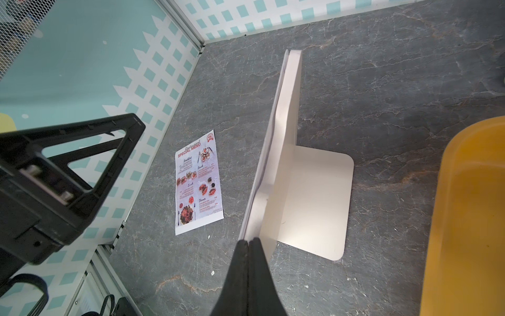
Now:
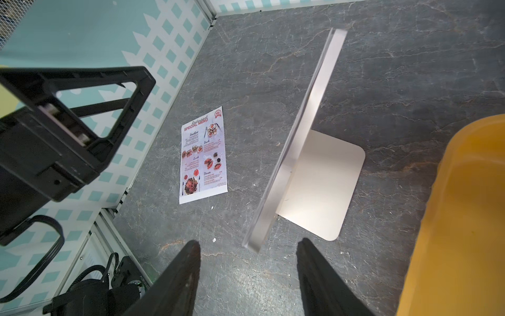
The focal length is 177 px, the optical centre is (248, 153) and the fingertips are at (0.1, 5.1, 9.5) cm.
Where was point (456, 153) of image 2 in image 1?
[454, 159]
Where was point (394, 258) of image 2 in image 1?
[406, 282]
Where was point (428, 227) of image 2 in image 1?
[437, 243]
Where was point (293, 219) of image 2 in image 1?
[293, 243]
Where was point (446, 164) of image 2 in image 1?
[446, 173]
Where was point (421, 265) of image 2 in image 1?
[436, 288]
